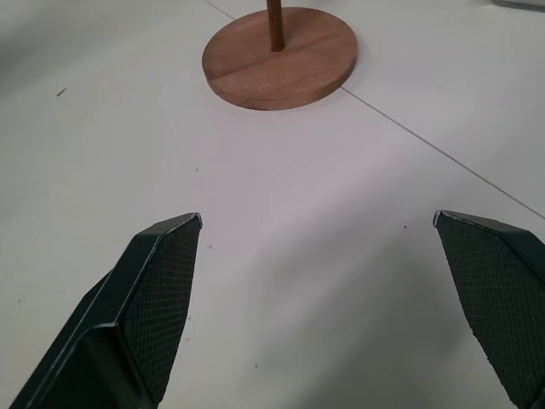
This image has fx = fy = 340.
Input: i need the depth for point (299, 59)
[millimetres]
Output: About 287 millimetres
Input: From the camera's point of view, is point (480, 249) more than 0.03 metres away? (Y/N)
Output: Y
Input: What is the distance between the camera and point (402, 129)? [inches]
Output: About 10 inches
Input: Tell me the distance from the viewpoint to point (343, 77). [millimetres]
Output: About 273 millimetres
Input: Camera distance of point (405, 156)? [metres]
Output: About 0.23 metres
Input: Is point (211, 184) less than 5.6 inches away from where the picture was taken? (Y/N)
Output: N
